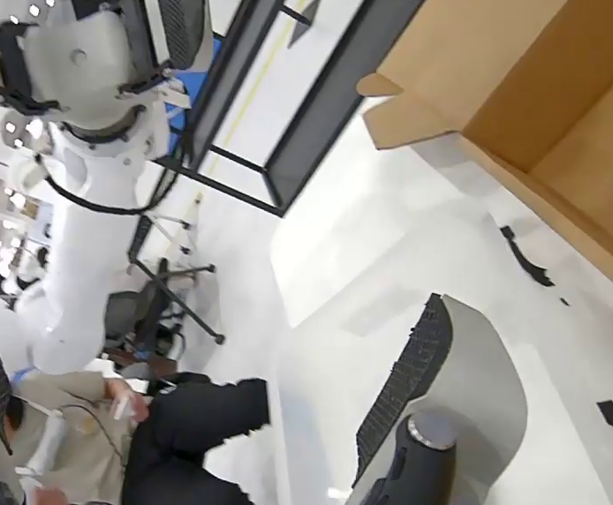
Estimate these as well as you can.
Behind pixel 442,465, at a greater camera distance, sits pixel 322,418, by 256 millimeters.
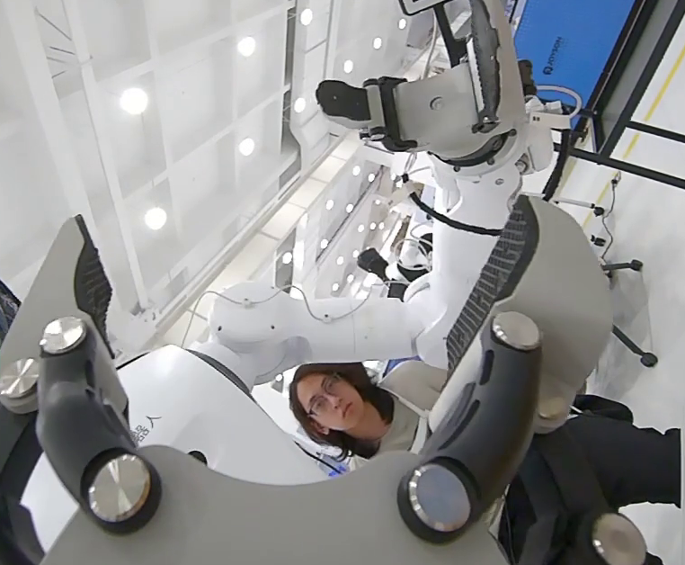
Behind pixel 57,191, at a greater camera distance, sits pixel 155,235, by 925 millimeters.
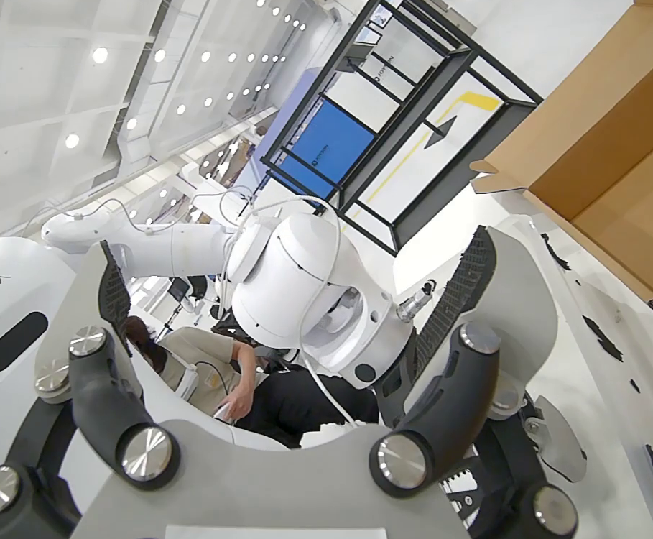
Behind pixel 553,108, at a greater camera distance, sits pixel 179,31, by 3481 millimeters.
